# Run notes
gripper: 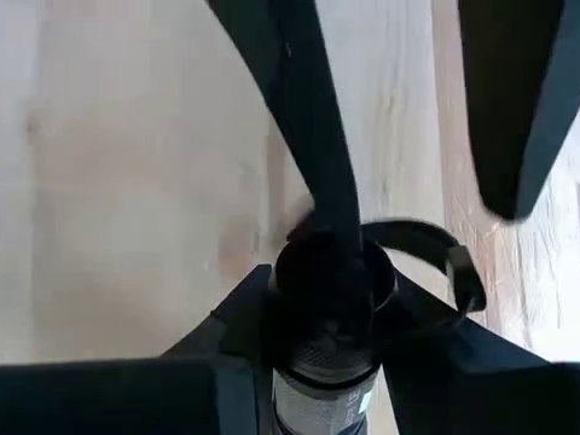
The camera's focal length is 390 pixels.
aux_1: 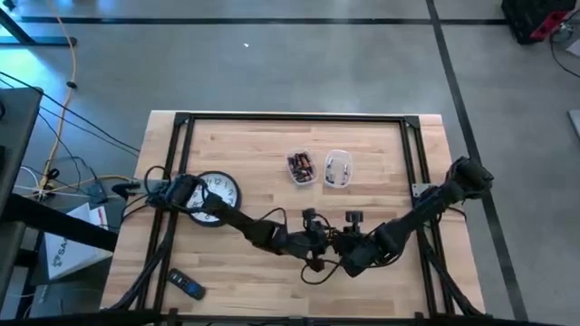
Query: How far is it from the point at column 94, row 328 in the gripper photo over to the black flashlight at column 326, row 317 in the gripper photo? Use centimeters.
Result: Approx. 10.6 cm
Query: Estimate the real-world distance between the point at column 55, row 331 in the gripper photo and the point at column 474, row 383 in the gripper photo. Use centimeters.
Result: Approx. 14.3 cm
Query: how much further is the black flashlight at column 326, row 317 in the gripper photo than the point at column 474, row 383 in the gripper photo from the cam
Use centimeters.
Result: Approx. 2.4 cm
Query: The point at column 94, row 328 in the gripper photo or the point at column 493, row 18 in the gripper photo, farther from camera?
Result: The point at column 94, row 328 in the gripper photo
